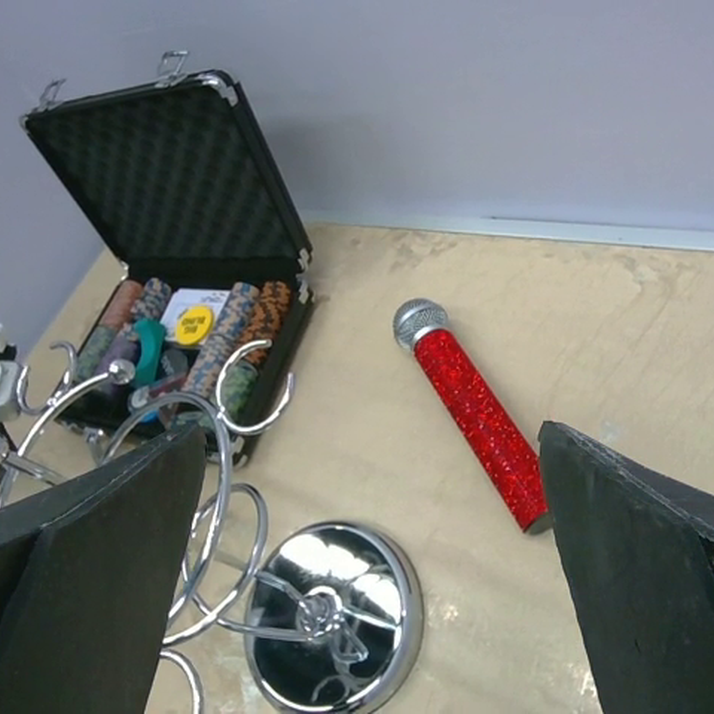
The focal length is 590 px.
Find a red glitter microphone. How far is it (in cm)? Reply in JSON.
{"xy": [507, 460], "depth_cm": 42.8}
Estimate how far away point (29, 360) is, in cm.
81.8
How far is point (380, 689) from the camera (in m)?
0.402
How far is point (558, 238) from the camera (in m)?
0.557
